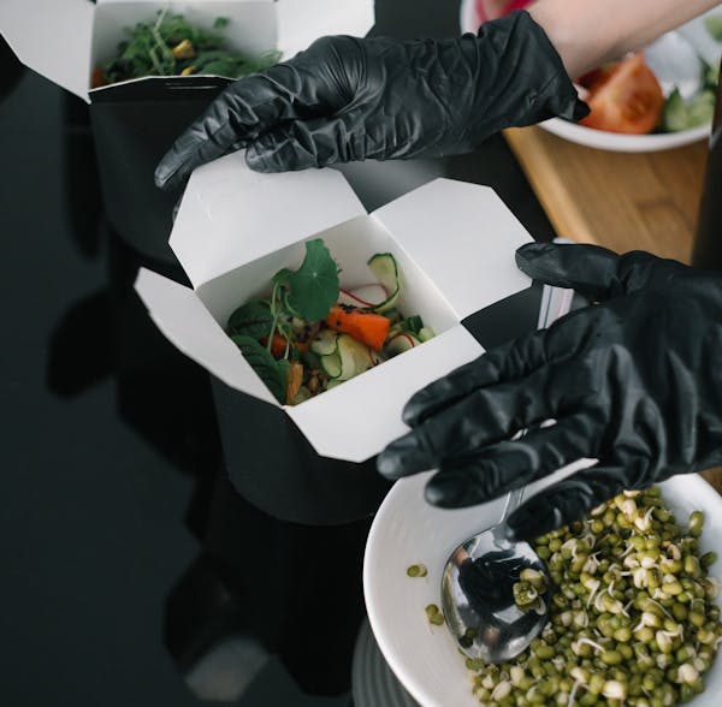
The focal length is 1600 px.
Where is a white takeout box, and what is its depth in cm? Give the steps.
Location: (273, 239)
Opposite edges: (140, 272), (522, 286)
Span in pixels = √((522 − 140)² + (286 − 272)²) = 382 px
True span ≈ 18.9 cm
Depth = focal length × true span / span in pixels = 1600 × 18.9 / 382 = 79.2 cm
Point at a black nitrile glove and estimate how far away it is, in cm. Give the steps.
Location: (383, 102)
Opposite edges: (163, 160), (563, 70)
Span in pixels = √((563 − 163)² + (160 − 70)²) = 410 px
True span ≈ 21.8 cm
Depth = focal length × true span / span in pixels = 1600 × 21.8 / 410 = 85.1 cm
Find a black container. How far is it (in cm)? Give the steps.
Location: (141, 152)
Opposite edges: (131, 245), (153, 79)
Span in pixels = √((153 − 131)² + (245 − 79)²) = 167 px
True span ≈ 8.9 cm
Depth = focal length × true span / span in pixels = 1600 × 8.9 / 167 = 85.3 cm
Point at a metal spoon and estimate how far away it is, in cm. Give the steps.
Location: (496, 568)
Opposite edges: (481, 658), (561, 239)
Span in pixels = √((561 − 481)² + (658 − 239)²) = 427 px
True span ≈ 20.1 cm
Depth = focal length × true span / span in pixels = 1600 × 20.1 / 427 = 75.3 cm
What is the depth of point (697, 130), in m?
0.901
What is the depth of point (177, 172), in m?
0.824
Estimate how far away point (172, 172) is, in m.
0.825
